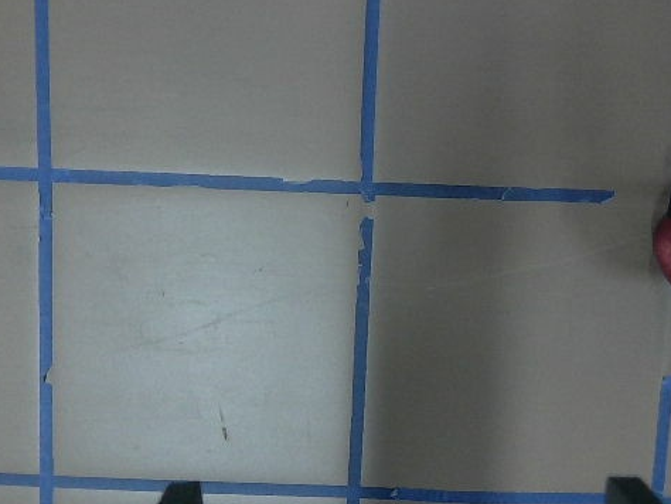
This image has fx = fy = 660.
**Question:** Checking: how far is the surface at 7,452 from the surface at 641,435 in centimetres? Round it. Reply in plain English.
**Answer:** Straight-line distance, the surface at 7,452 to the surface at 641,435: 50 cm.

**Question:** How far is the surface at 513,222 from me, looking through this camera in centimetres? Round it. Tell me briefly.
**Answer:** The depth of the surface at 513,222 is 49 cm.

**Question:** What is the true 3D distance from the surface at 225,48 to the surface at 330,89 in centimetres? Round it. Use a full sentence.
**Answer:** The estimated distance from the surface at 330,89 to the surface at 225,48 is 8 cm.

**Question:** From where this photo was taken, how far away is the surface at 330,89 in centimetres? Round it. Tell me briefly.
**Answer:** The camera depth at the surface at 330,89 is 48 cm.

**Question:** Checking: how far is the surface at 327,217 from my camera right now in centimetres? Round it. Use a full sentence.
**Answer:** The camera is separated from the surface at 327,217 by 49 cm.

